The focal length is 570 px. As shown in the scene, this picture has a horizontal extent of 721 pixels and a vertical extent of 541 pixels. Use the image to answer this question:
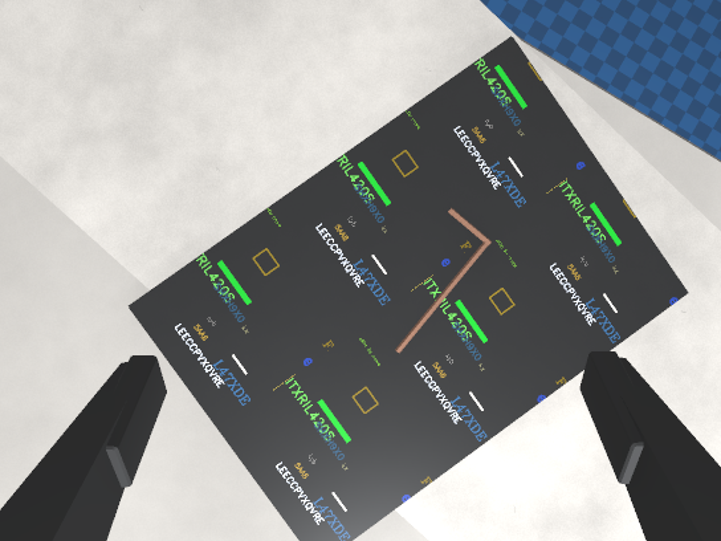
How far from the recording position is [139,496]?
0.305 meters

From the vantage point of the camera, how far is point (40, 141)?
0.970ft

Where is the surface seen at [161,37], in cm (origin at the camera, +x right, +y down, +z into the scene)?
(-10.4, -12.2, 29.7)

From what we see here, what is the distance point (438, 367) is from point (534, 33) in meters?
0.964

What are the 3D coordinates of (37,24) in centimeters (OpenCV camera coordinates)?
(-16.7, -12.7, 29.3)

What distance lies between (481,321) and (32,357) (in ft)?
0.769

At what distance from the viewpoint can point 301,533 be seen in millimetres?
297

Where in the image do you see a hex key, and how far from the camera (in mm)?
(453, 281), 294 mm

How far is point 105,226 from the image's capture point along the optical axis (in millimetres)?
299

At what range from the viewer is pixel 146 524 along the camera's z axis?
306mm

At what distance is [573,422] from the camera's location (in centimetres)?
31.6

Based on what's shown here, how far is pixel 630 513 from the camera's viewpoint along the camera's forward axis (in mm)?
319

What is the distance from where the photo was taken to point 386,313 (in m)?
0.295

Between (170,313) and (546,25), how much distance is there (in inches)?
40.27

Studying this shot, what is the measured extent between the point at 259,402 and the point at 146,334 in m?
0.070

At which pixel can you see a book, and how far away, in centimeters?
(374, 268), 29.4 centimeters
